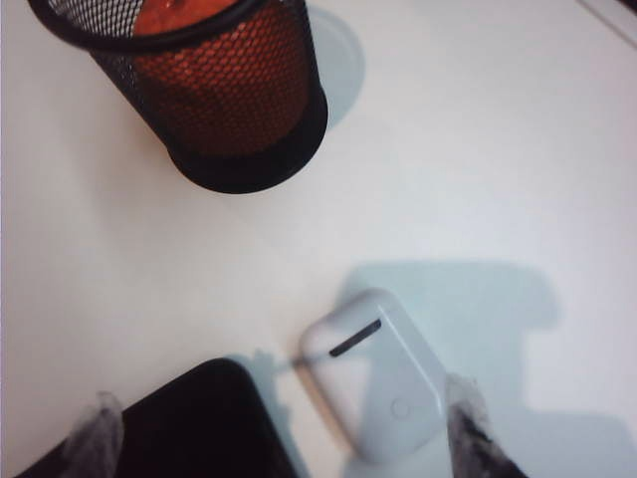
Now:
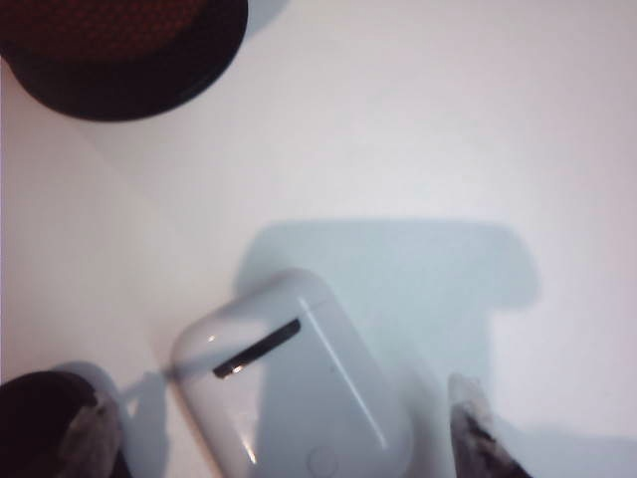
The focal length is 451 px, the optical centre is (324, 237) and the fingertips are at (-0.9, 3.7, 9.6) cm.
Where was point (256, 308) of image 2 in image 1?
[351, 314]
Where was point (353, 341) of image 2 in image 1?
[416, 333]
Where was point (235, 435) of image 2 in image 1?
[344, 394]
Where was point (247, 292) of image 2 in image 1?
[344, 304]
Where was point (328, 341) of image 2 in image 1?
[399, 333]
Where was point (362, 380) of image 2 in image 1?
[423, 359]
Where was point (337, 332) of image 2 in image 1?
[405, 328]
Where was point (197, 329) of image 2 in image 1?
[313, 328]
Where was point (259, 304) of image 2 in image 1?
[353, 311]
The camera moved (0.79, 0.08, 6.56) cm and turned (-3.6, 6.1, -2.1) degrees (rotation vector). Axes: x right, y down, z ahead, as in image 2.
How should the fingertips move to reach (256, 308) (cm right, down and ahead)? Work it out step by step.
Same point in image 1: (351, 314)
Lens distortion: small
Without the rotation = (351, 314) rotated by (3.6, -6.1, 2.1) degrees = (301, 285)
Shift in x = 301 − 256 = 45 px
Pixels from centre = 301 − 324 = -23 px
Depth = (focal length × move right − pixels from centre × move ahead) / shift = (451 × 0.79 − (-23) × 6.56) / 45 = (356.29 − (-150.88)) / 45 = 507.17 / 45 = 11.3 cm
Right of the camera = (x − centre x) × depth / focal length = (256 − 324) × 11.3 / 451 = -1.7 cm
Down from the camera = (y − centre y) × depth / focal length = (308 − 237) × 11.3 / 451 = 1.8 cm
From the fingertips = (right, down, depth) − fingertips = (-1.7, 1.8, 11.3) − (-0.9, 3.7, 9.6) = (-0.8, -1.9, 1.7) cm
Would the fingertips close on that exact spot? no
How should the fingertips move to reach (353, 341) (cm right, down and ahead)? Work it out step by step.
Same point in image 1: (416, 333)
Lens distortion: small
Without the rotation = (416, 333) rotated by (3.6, -6.1, 2.1) degrees = (363, 305)
Shift in y = 305 − 341 = -36 px
Pixels from centre = 305 − 237 = 68 px
Depth = (focal length × move down − pixels from centre × move ahead) / shift = (451 × 0.08 − 68 × 6.56) / (-36) = (36.08 − 446.08) / (-36) = -410 / (-36) = 11.4 cm
Right of the camera = (x − centre x) × depth / focal length = (353 − 324) × 11.4 / 451 = 0.7 cm
Down from the camera = (y − centre y) × depth / focal length = (341 − 237) × 11.4 / 451 = 2.6 cm
From the fingertips = (right, down, depth) − fingertips = (0.7, 2.6, 11.4) − (-0.9, 3.7, 9.6) = (1.6, -1.1, 1.8) cm
Would the fingertips close on that exact spot? no
